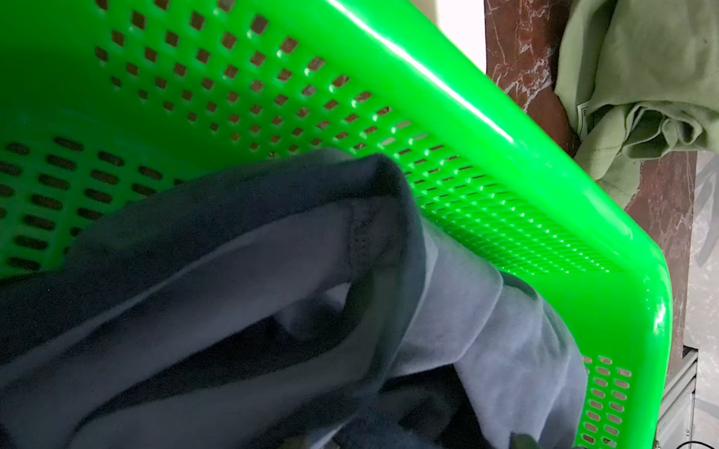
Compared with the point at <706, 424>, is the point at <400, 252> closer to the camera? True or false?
true
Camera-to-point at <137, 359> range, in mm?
89
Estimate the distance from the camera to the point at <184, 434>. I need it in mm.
89
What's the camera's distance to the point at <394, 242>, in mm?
101
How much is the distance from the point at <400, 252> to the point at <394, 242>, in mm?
3
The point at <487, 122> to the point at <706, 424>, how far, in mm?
823
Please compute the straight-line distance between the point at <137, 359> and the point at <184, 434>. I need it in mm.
20
